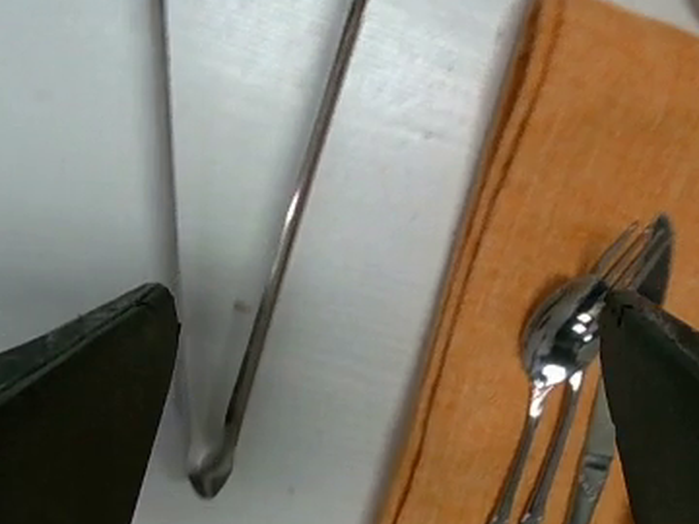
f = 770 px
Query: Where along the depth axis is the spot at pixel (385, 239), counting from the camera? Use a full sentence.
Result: Seen from the camera, the spot at pixel (385, 239) lies at a depth of 31.0 centimetres.
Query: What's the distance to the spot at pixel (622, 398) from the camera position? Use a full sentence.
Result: The spot at pixel (622, 398) has a depth from the camera of 13.0 centimetres.
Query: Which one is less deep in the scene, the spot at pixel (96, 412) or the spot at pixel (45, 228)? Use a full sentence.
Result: Of the spot at pixel (45, 228) and the spot at pixel (96, 412), the one nearer the lens is the spot at pixel (96, 412).
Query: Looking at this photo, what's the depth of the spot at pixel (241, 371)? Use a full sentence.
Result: The scene depth at the spot at pixel (241, 371) is 30.6 centimetres.
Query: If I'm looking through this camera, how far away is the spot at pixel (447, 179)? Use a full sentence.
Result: The camera's distance to the spot at pixel (447, 179) comes out to 31.1 centimetres.
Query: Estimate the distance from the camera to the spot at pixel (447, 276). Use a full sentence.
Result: Looking through the camera, the spot at pixel (447, 276) is about 31.6 centimetres away.
